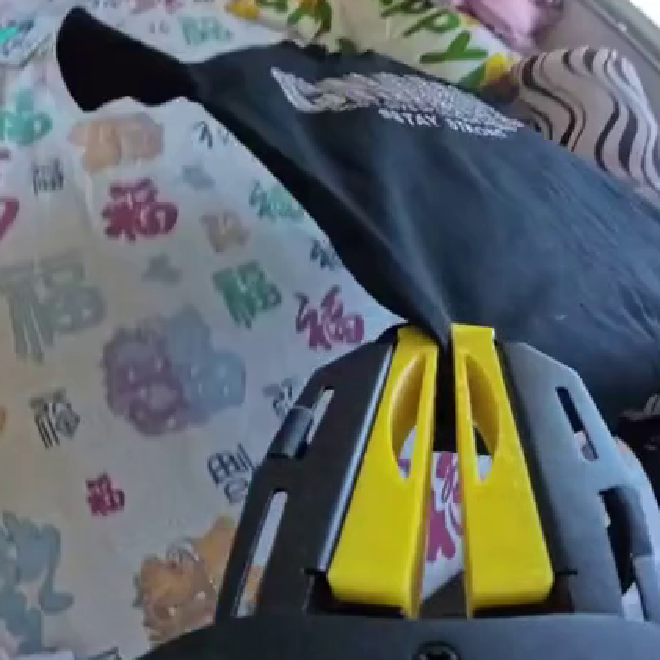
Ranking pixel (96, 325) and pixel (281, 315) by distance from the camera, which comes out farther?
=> Pixel (281, 315).
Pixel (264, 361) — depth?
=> 79.0 cm.
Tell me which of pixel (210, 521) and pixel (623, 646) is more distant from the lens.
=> Pixel (210, 521).
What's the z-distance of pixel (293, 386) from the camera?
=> 78.4 cm.
